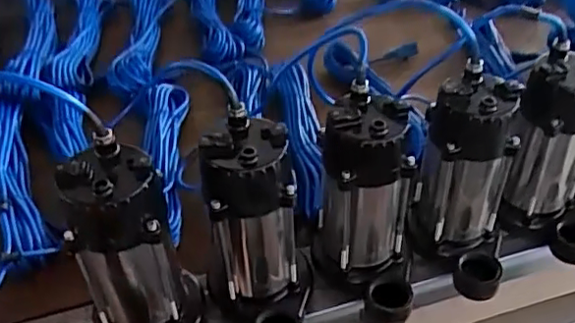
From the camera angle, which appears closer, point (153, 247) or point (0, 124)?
point (153, 247)

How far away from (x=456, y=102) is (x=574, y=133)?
6.87 inches

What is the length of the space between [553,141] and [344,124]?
0.283 meters

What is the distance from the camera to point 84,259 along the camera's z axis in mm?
603

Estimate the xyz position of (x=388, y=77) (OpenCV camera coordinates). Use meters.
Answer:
(0.197, -0.164, 1.182)

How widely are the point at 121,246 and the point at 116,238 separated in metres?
0.011

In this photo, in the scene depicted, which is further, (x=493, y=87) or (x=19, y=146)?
(x=19, y=146)

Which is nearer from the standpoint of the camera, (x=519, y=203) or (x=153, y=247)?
(x=153, y=247)

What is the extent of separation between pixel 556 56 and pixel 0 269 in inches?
27.83

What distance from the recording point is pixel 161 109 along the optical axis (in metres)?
1.029

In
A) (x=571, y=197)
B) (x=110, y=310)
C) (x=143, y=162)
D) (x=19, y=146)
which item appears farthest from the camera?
(x=19, y=146)

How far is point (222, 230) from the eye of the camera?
0.631 m

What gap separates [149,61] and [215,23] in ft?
0.591

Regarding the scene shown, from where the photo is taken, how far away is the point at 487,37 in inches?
44.80

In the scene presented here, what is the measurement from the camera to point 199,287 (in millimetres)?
755

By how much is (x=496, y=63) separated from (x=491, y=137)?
0.572 m

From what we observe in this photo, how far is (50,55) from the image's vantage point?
3.708ft

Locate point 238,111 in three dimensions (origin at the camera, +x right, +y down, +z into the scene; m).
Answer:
(-0.049, -0.051, 0.630)

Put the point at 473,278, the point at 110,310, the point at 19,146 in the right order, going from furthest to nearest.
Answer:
1. the point at 19,146
2. the point at 473,278
3. the point at 110,310

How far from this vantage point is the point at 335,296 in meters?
0.741

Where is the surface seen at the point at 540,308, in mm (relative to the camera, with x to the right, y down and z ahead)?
(316, 184, 736)

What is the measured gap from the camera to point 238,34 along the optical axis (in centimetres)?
125.1

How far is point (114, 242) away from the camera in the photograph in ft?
1.920
